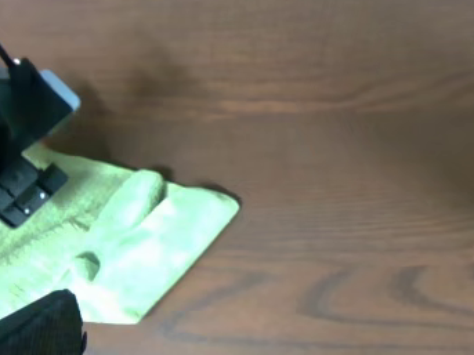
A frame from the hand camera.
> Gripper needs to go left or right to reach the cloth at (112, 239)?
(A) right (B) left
B
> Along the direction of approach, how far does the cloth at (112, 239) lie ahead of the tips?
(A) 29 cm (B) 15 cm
A
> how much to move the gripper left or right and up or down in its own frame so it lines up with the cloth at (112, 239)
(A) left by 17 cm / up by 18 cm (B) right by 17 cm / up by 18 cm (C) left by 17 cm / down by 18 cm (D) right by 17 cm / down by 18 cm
C
